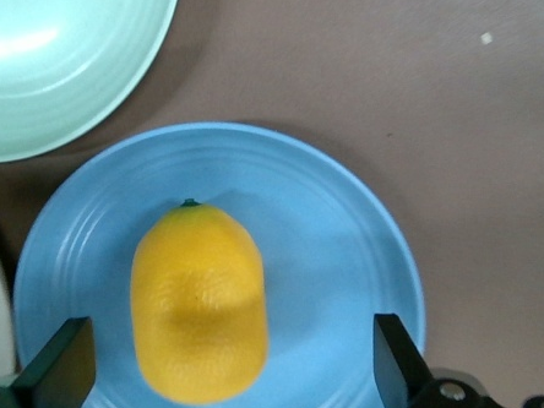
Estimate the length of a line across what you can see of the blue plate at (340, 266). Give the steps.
Real size ≈ 18.5 cm
Opposite edges: (16, 283), (419, 283)
Size in pixels = 419 − 16 = 403 px
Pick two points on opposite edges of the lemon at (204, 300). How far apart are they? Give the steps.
Real size ≈ 5.4 cm
Opposite edges: (132, 306), (264, 296)
Size in pixels = √((264 − 132)² + (306 − 296)²) = 132 px
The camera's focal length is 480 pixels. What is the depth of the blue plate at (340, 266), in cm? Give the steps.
Depth = focal length × real size / size in pixels = 480 × 18.5 / 403 = 22.0 cm
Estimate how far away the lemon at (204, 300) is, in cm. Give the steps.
Depth = focal length × real size / size in pixels = 480 × 5.4 / 132 = 19.6 cm
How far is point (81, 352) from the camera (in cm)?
13.9
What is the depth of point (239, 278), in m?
0.192
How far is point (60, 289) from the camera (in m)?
0.230
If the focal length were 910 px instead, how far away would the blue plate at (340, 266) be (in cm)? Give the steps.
Depth = focal length × real size / size in pixels = 910 × 18.5 / 403 = 41.8 cm
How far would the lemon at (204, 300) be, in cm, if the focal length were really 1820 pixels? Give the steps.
Depth = focal length × real size / size in pixels = 1820 × 5.4 / 132 = 74.5 cm
